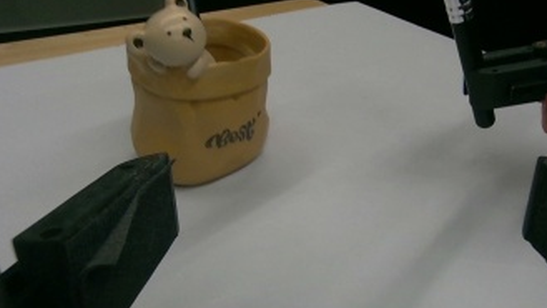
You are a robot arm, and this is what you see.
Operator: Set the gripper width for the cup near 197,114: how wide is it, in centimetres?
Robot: 7.2 centimetres
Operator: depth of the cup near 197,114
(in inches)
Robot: 7.5 inches
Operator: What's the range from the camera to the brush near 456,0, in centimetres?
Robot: 18.2 centimetres
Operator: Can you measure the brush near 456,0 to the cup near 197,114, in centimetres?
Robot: 14.5 centimetres
